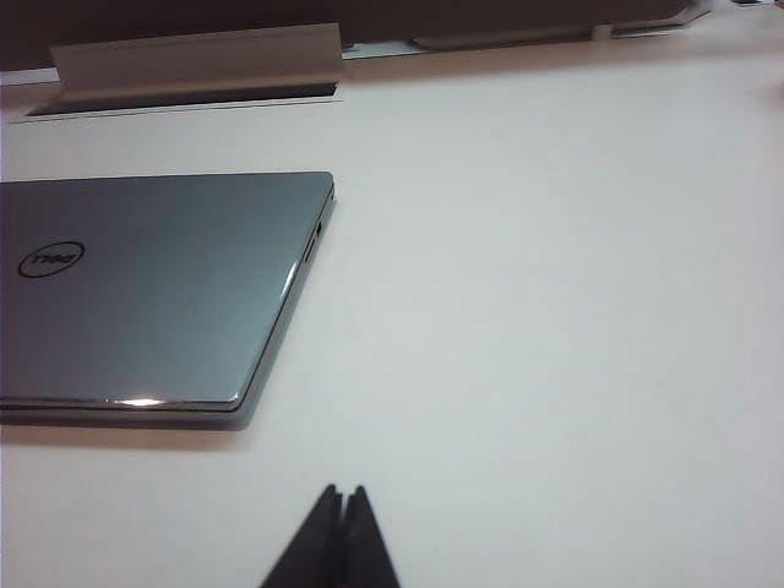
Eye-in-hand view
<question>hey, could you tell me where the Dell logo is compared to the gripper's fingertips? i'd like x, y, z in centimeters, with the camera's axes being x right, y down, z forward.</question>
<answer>(-21.3, -5.9, 26.4)</answer>
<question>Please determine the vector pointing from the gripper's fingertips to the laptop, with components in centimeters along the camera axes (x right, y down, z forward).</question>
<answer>(-13.4, -3.9, 22.7)</answer>
